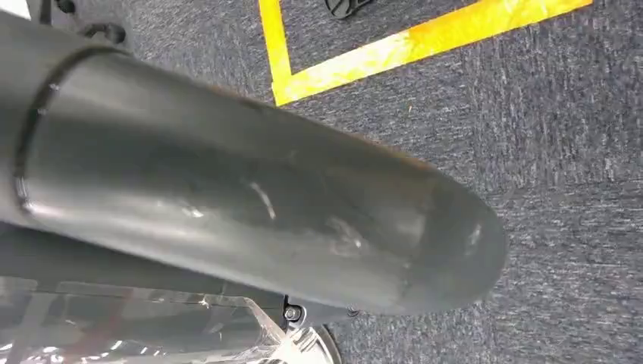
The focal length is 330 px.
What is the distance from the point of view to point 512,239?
548 millimetres

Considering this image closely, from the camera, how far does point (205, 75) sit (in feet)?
2.87
